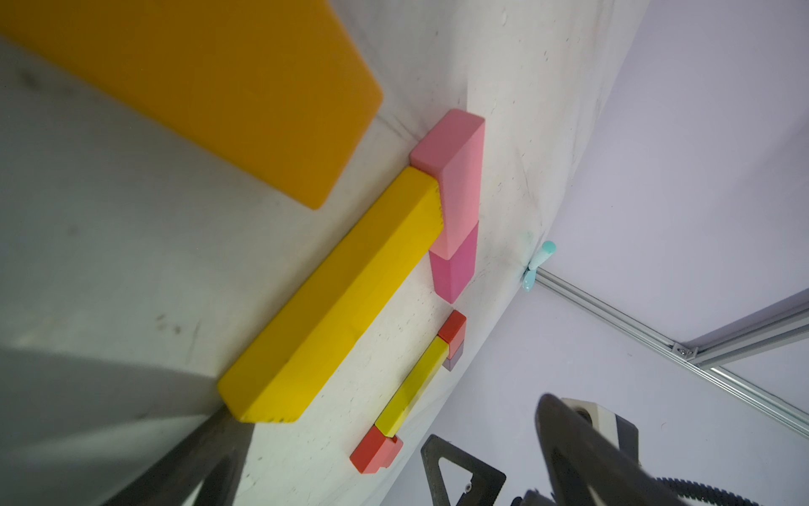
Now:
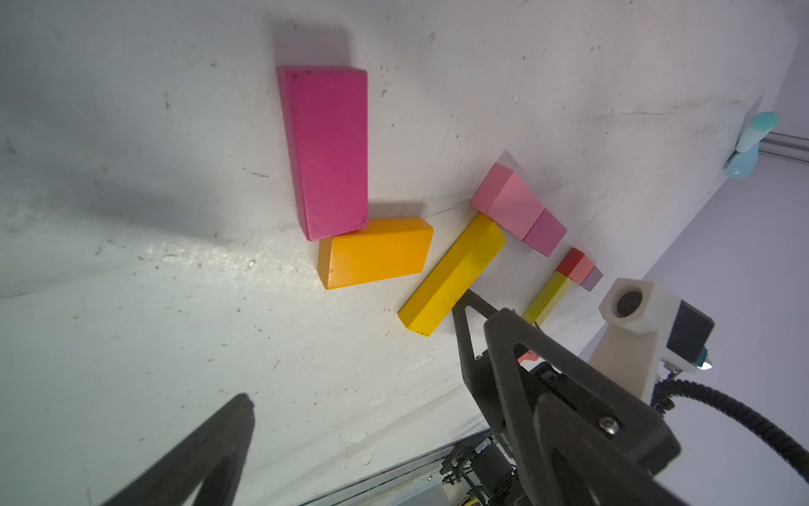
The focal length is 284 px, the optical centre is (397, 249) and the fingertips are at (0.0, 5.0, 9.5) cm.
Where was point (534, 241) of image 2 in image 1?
[454, 271]
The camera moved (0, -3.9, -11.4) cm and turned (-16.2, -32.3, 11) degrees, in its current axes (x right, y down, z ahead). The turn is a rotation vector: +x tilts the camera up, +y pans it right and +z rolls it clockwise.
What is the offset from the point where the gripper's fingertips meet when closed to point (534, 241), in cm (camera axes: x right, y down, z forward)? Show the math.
In image 1: (454, 271)
Lens distortion: small
With the camera's turn undone = (454, 271) rotated by (16.2, 32.3, -11) degrees = (669, 145)
Shift in x = 669 − 534 = 135 px
Pixels from centre = 669 − 397 = 272 px
Depth = (focal length × move right − pixels from centre × move ahead) / shift = (284 × 0 − 272 × (-11.4)) / 135 = (0 − (-3100.8)) / 135 = 3100.8 / 135 = 23.0 cm
Right of the camera = (x − centre x) × depth / focal length = (534 − 397) × 23.0 / 284 = 11.1 cm
Down from the camera = (y − centre y) × depth / focal length = (241 − 249) × 23.0 / 284 = -0.6 cm
From the fingertips = (right, down, depth) − fingertips = (11.1, -0.6, 23.0) − (0.0, 5.0, 9.5) = (11.1, -5.6, 13.5) cm
Between the fingers? no
